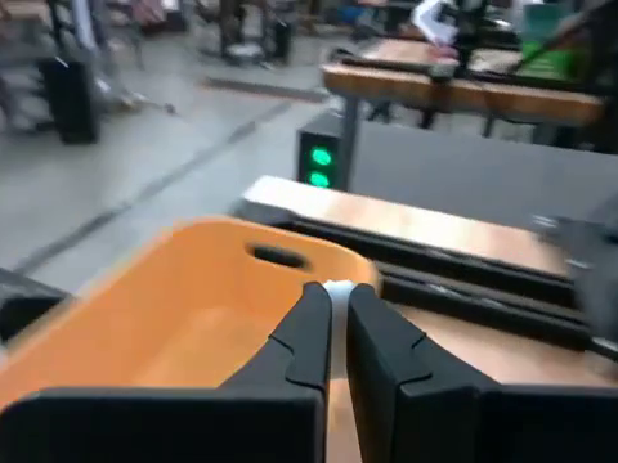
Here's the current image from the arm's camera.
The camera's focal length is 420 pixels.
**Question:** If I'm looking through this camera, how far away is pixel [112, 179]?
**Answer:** It's 242 centimeters away.

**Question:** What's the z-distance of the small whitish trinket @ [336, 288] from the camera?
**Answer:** Roughly 10 centimeters from the viewpoint.

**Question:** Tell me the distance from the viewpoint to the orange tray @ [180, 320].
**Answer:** 29 centimeters, roughly.

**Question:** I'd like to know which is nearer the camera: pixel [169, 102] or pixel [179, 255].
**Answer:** Pixel [179, 255] is nearer the lens.

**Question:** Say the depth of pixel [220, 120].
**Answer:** Roughly 344 centimeters.

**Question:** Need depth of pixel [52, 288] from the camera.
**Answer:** 157 centimeters or so.

